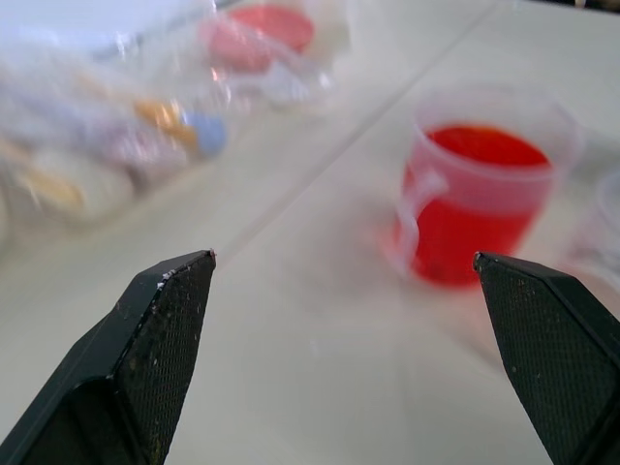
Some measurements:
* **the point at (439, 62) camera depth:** 50.8 centimeters
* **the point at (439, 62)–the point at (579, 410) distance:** 53.1 centimeters
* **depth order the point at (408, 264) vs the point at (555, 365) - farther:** The point at (408, 264)
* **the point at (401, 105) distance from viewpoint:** 43.5 centimeters
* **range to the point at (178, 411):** 7.4 centimeters
